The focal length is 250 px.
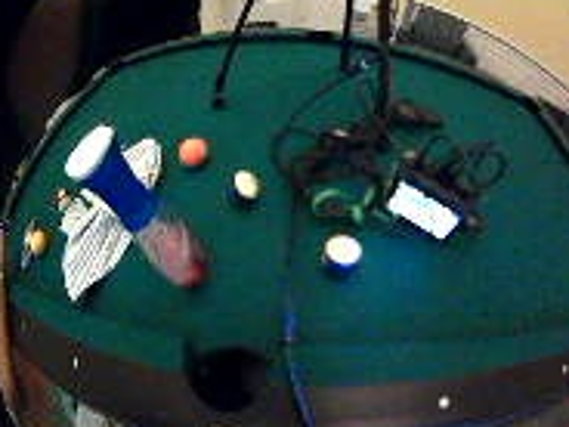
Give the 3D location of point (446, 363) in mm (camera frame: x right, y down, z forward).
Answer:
(202, 196, 240)

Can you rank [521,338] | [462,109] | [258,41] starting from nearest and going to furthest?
[521,338]
[462,109]
[258,41]

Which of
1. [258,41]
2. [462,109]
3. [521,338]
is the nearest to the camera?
[521,338]

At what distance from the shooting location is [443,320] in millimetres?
315

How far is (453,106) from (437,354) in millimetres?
728

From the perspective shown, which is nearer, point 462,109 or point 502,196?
point 502,196

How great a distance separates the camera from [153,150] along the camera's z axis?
20.12 inches

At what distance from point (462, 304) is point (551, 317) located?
0.823ft

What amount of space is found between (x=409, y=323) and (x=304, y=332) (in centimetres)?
15.9

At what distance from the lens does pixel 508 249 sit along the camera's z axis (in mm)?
369

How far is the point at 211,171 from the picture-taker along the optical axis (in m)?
0.498

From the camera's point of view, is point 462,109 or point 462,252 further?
point 462,109

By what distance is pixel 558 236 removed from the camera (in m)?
0.372

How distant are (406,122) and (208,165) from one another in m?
0.462

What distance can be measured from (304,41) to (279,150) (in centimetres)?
63.6

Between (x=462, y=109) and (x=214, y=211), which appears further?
(x=462, y=109)

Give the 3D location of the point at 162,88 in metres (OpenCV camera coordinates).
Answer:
(-0.419, -0.405, 0.721)

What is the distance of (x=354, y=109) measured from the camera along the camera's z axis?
0.592m

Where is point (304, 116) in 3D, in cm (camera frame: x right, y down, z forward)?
(3.9, -23.3, 58.4)

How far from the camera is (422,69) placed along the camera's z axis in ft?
2.463

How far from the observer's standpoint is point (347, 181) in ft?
1.554

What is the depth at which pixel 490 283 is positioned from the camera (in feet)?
1.104

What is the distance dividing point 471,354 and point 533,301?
24.1 cm
